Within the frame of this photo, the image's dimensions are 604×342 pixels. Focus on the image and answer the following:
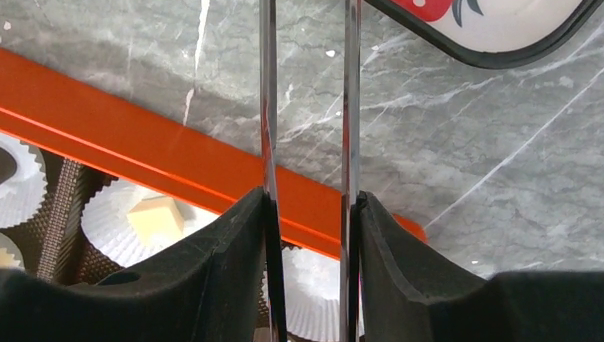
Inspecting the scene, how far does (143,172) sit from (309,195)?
0.308ft

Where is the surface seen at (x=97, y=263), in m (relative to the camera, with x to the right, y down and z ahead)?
(-0.133, 0.060, 0.296)

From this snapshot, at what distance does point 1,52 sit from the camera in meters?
0.24

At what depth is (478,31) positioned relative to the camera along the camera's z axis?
0.692 ft

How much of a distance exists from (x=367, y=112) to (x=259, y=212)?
0.14m

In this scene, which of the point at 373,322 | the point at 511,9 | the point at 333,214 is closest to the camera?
the point at 373,322

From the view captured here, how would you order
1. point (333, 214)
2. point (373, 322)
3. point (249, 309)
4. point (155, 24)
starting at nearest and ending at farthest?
1. point (373, 322)
2. point (249, 309)
3. point (155, 24)
4. point (333, 214)

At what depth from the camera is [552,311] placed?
1.21 inches

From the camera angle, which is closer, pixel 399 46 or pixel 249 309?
pixel 249 309

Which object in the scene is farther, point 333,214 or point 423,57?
point 333,214

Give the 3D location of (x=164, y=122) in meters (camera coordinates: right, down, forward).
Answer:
(-0.079, -0.028, 0.254)

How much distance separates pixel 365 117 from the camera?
0.819ft

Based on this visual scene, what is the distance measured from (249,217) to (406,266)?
4.9cm

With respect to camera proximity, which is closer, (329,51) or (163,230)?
(329,51)

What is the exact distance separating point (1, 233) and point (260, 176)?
173mm

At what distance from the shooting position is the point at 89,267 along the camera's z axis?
0.30m

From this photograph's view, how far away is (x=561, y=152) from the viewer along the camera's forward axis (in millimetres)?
253

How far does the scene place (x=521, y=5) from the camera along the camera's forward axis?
0.677 ft

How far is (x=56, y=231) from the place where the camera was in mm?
248

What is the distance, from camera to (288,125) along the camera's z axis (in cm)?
25.6

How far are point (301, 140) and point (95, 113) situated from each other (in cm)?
11.3

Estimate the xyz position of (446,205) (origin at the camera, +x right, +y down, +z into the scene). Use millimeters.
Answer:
(94, 22, 279)

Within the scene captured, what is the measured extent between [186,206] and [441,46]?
0.18 metres
